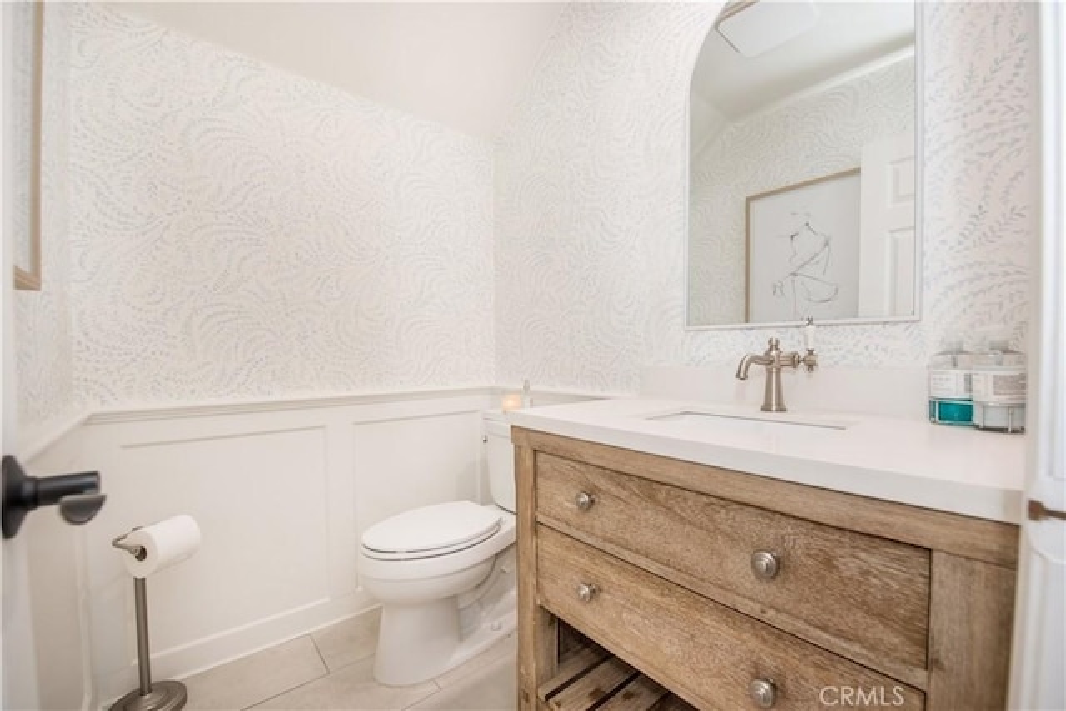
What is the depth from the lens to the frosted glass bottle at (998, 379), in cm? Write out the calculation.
Opposite edges: (1000, 338), (997, 430)
Actual span across the line of sight ≈ 15.4 cm
Span in pixels = √((1000 − 997)² + (430 − 338)²) = 92 px
Focal length ≈ 450 px
Distance = focal length × actual span / span in pixels = 450 × 15.4 / 92 = 75.3 cm
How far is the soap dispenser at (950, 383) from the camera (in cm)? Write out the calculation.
Opposite edges: (951, 340), (951, 425)
Actual span across the line of sight ≈ 15.8 cm
Span in pixels = 425 − 340 = 85 px
Distance = focal length × actual span / span in pixels = 450 × 15.8 / 85 = 83.6 cm
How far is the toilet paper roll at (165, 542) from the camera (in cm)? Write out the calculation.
Opposite edges: (124, 561), (200, 527)
Actual span across the line of sight ≈ 22.0 cm
Span in pixels = √((200 − 124)² + (561 − 527)²) = 83 px
Distance = focal length × actual span / span in pixels = 450 × 22.0 / 83 = 119.3 cm
